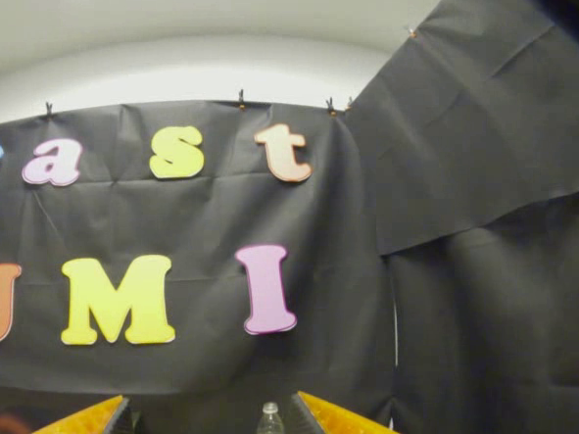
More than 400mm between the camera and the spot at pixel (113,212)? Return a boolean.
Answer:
True
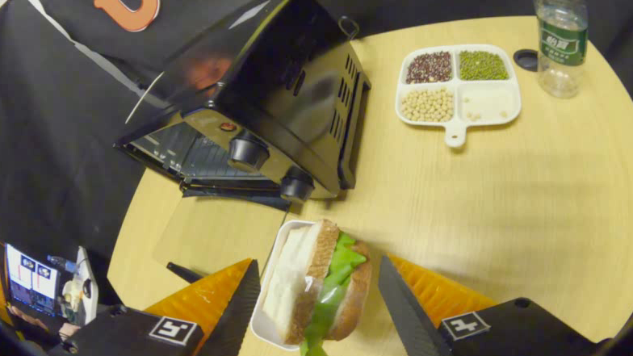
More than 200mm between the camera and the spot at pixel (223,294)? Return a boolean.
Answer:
False
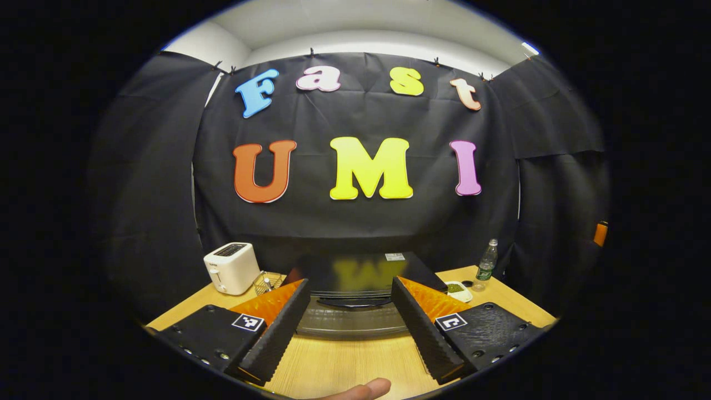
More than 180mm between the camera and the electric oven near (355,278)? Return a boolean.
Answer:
True
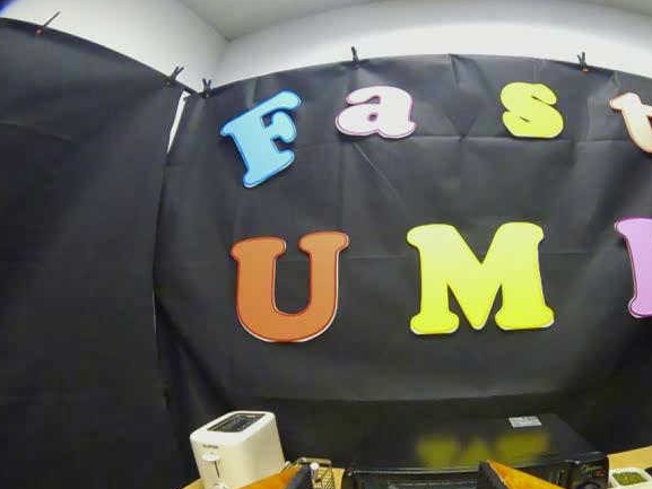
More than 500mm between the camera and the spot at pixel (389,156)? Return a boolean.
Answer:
True
